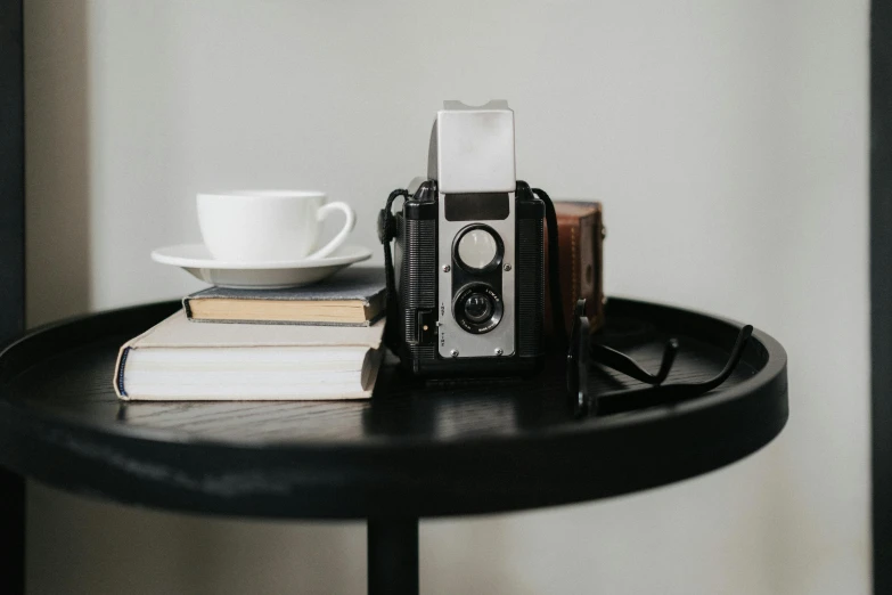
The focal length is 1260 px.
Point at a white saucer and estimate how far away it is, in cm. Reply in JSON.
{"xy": [256, 269], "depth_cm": 81.9}
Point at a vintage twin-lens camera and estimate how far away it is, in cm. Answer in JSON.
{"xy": [471, 254], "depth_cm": 75.5}
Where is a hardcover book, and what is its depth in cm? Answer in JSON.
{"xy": [248, 363], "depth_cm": 72.9}
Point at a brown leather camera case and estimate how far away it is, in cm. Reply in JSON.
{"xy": [579, 261], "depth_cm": 87.1}
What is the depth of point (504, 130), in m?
0.74
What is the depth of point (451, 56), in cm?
109.4
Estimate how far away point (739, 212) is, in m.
1.12
